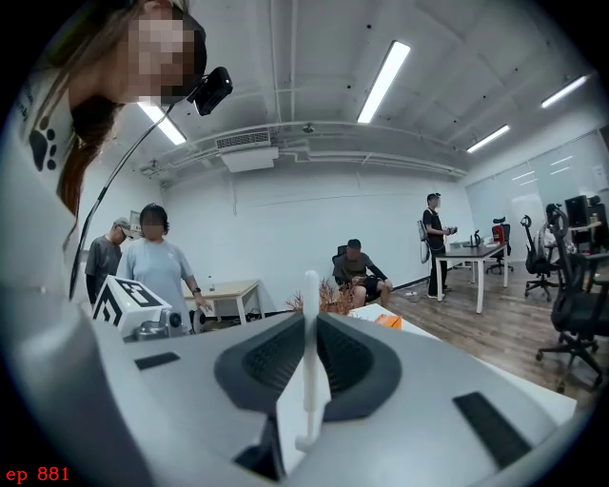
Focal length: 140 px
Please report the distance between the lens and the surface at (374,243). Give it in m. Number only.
2.78

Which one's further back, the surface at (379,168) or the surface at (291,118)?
surface at (379,168)

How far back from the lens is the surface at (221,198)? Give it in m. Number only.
2.52

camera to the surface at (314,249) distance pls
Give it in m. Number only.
2.64

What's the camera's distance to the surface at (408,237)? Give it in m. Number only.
2.88

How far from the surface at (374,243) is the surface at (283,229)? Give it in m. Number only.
1.84

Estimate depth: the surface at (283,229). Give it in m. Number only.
2.61

